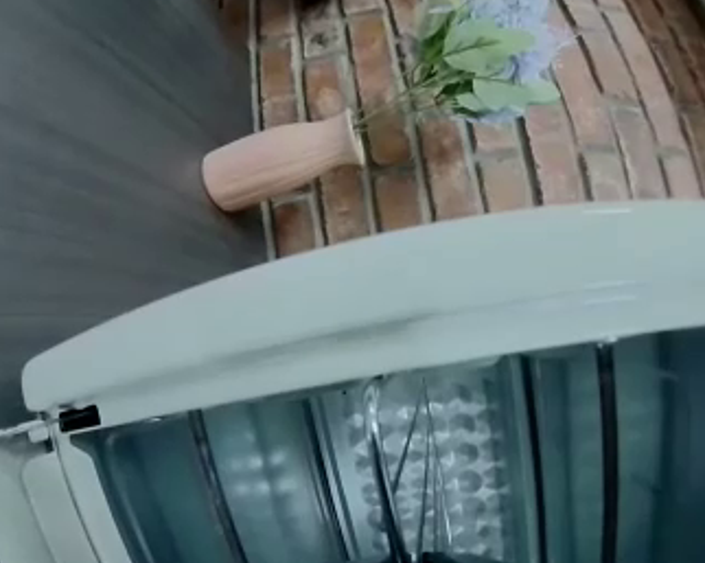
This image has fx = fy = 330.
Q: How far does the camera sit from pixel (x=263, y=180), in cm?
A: About 28.8 cm.
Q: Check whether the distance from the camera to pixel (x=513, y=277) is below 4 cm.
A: no
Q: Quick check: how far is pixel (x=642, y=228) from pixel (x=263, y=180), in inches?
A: Approximately 10.9 in.
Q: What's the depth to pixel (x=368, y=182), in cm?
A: The depth is 37.9 cm.
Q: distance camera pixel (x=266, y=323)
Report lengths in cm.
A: I'd estimate 7.1 cm.
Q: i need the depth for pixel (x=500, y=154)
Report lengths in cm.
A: Around 35.5 cm.
